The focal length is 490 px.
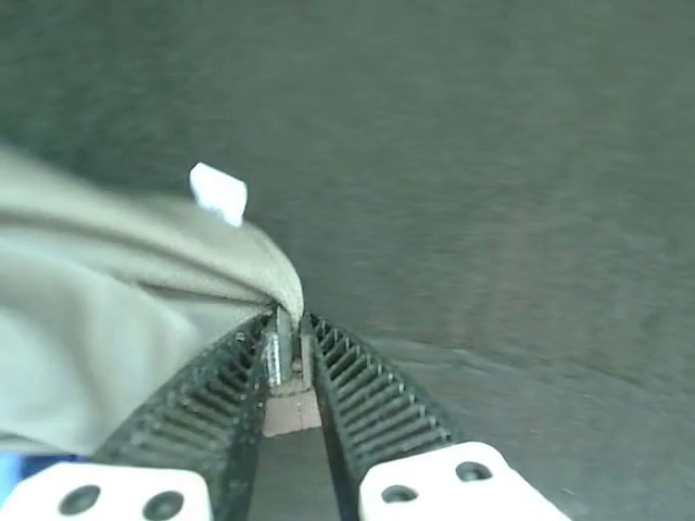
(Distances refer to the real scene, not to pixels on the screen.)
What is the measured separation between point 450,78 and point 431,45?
0.011m

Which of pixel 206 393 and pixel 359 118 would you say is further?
pixel 359 118

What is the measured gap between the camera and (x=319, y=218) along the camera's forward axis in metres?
0.161

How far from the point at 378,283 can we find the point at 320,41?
0.254 ft

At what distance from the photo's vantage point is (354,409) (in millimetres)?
98

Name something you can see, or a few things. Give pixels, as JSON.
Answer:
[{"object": "pale grey shirt", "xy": [110, 315]}]

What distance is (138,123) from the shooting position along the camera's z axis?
0.158 metres

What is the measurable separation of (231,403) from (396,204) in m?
0.084

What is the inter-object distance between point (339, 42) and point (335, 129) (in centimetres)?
2.5

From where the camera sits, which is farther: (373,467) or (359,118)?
(359,118)

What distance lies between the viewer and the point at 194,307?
0.493ft

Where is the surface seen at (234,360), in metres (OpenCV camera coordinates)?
(-0.023, 0.025, 0.113)

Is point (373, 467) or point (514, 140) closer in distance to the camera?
point (373, 467)

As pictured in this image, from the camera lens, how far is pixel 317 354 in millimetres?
118

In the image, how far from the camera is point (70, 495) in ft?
0.238

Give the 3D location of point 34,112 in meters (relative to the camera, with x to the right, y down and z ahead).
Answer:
(-0.097, -0.045, 0.159)

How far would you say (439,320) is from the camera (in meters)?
0.164

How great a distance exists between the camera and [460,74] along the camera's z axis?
14.7cm
